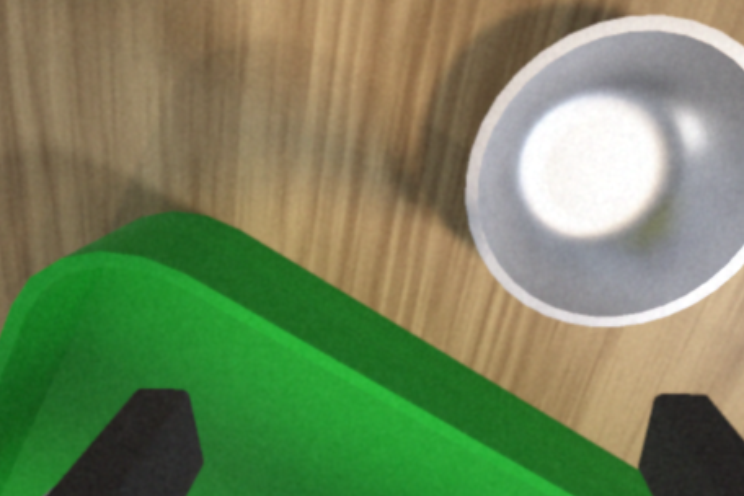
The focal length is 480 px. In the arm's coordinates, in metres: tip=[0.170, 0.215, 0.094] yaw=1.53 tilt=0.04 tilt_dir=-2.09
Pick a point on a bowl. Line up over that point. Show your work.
Bowl: pixel (627, 170)
Spot straight below the gripper: (430, 237)
Error right in the picture ~ 0.058 m
Error up in the picture ~ 0.023 m
Picture right, in the arm's axes = (cos(yaw), sin(yaw)) = (cos(1.53), sin(1.53)) = (0.041, 0.999)
Picture up, in the arm's axes = (-sin(yaw), cos(yaw)) = (-0.999, 0.041)
Move = error right * picture right + error up * picture up = 0.058 * (0.041, 0.999) + 0.023 * (-0.999, 0.041) = (-0.021, 0.059) m
Goal = tip + move = (0.170, 0.215) + (-0.021, 0.059) = (0.149, 0.274) m
Length of the move = sqrt((-0.021)**2 + 0.059**2) = 0.063 m
Already lined up (within 0.02 m)? 0.063 >= 0.02, so no
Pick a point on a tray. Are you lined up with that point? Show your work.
Tray: pixel (309, 465)
Spot straight below the gripper: (430, 237)
Error right in the picture ~ -0.047 m
Error up in the picture ~ -0.096 m
Picture right, in the arm's axes = (cos(yaw), sin(yaw)) = (cos(1.53), sin(1.53)) = (0.041, 0.999)
Picture up, in the arm's axes = (-sin(yaw), cos(yaw)) = (-0.999, 0.041)
Move = error right * picture right + error up * picture up = -0.047 * (0.041, 0.999) + (-0.096) * (-0.999, 0.041) = (0.094, -0.051) m
Goal = tip + move = (0.170, 0.215) + (0.094, -0.051) = (0.264, 0.164) m
Length of the move = sqrt(0.094**2 + (-0.051)**2) = 0.107 m
Lined up (within 0.02 m)? 0.107 >= 0.02, so no
